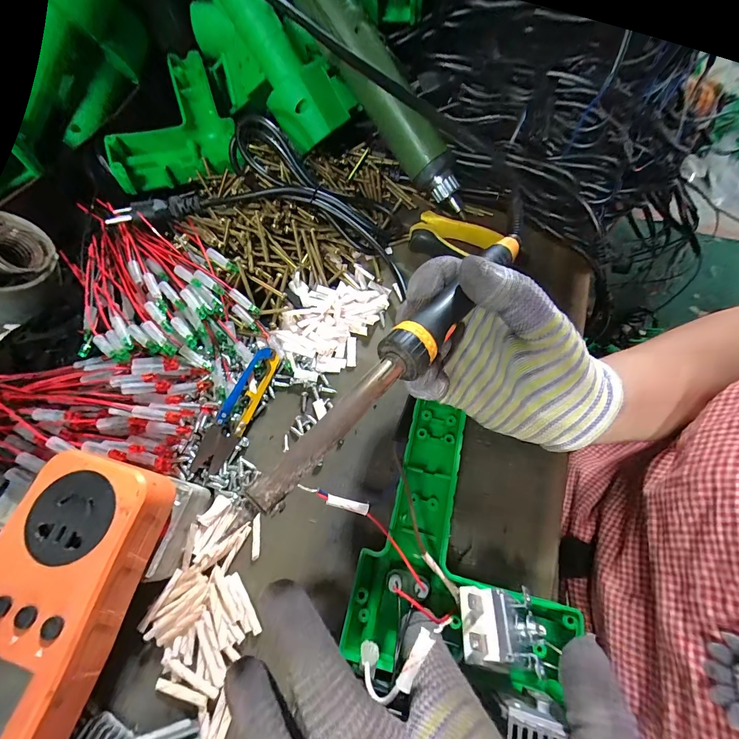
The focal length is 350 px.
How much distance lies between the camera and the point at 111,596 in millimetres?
167

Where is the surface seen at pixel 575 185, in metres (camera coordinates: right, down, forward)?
(0.190, -0.170, 0.327)

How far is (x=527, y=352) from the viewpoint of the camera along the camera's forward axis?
0.611 ft

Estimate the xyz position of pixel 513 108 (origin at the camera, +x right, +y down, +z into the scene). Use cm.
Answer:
(13.8, -25.2, 34.1)

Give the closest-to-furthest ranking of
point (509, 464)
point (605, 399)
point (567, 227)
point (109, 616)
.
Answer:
point (109, 616) < point (605, 399) < point (509, 464) < point (567, 227)

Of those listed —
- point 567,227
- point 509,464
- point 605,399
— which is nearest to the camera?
point 605,399

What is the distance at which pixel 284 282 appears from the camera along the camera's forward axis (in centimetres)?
30.0

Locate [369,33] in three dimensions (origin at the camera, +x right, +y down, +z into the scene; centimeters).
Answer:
(0.0, -26.5, 27.8)

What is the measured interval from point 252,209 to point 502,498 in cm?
30.1

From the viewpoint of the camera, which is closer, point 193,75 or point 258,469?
point 258,469

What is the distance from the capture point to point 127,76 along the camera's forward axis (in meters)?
0.343

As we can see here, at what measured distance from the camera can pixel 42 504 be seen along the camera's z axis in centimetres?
17.4

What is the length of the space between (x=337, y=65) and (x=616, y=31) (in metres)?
0.325

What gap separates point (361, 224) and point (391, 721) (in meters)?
0.310

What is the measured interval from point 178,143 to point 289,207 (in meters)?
0.146

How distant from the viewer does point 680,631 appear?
17.9 centimetres

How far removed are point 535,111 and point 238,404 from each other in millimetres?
371

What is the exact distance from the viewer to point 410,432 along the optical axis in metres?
0.227

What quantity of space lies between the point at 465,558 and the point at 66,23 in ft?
1.634

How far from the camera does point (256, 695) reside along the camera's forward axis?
0.135 metres

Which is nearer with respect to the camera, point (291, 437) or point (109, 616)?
point (109, 616)

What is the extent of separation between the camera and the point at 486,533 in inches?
8.77
